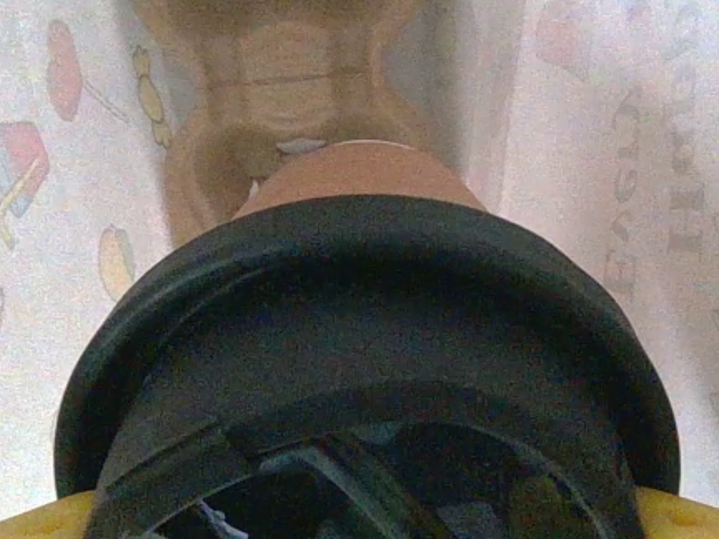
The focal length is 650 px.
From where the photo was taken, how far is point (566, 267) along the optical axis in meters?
0.08

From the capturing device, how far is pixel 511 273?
0.252ft

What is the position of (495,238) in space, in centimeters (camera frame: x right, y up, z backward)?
(1.6, 0.4, -7.8)

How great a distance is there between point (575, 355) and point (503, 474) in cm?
2.0

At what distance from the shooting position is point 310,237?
7.5 cm

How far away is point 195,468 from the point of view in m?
0.07

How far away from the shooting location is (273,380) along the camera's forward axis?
0.219 feet

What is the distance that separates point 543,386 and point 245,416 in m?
0.03

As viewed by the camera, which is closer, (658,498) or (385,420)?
(385,420)

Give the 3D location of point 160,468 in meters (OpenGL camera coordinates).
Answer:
(-0.020, -0.020, -0.066)

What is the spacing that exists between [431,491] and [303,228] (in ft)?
0.11

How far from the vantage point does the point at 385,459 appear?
2.70 inches

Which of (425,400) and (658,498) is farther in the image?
(658,498)

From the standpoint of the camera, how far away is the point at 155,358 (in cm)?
8.3

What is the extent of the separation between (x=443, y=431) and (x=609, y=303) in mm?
30

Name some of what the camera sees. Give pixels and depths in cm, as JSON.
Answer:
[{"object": "takeout coffee", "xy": [358, 310], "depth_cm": 7.3}]

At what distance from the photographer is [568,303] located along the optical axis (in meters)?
0.08

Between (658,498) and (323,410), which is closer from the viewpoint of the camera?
(323,410)
